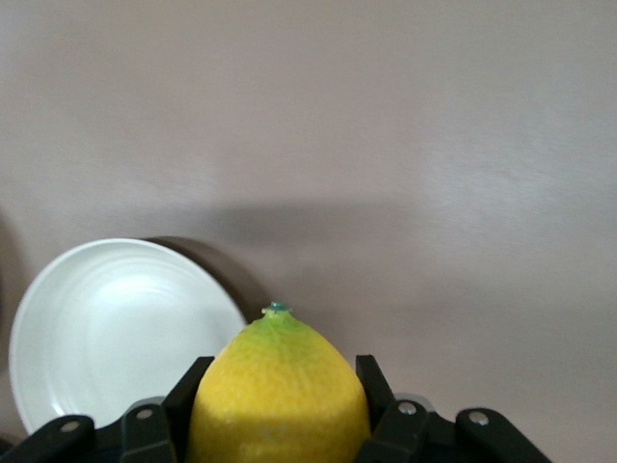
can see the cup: No
